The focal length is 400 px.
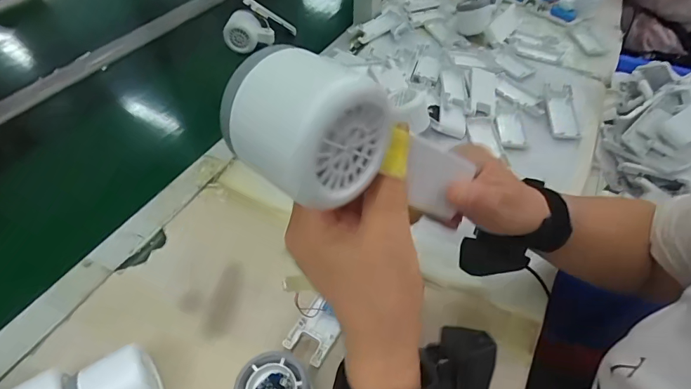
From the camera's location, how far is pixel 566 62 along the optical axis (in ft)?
2.134

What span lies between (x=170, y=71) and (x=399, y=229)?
40.05 inches

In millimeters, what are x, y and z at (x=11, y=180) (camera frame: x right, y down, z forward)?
(-909, -37, 1092)

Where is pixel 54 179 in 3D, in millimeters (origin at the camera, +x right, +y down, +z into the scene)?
(-835, -43, 1151)

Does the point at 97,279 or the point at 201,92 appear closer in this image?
the point at 97,279

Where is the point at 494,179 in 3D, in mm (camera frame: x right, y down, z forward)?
(103, -10, 278)

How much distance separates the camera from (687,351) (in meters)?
0.251

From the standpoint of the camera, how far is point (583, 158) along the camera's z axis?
1.686 feet

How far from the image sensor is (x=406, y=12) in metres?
0.728

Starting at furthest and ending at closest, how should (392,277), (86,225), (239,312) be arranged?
(86,225) → (239,312) → (392,277)

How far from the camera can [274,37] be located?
679 mm

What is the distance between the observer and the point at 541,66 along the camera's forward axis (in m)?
0.639

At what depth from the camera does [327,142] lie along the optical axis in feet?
0.506

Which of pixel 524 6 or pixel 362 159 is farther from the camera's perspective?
pixel 524 6

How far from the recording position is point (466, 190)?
25.6cm

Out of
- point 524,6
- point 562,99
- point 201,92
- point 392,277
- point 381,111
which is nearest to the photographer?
point 381,111

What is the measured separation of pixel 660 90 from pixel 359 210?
1.936 feet

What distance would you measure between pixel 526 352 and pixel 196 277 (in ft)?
1.099

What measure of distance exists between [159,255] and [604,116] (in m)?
0.652

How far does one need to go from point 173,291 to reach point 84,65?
2.773 ft

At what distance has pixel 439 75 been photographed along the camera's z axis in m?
0.603

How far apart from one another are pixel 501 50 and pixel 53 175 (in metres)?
1.207

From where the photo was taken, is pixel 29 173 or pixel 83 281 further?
pixel 29 173
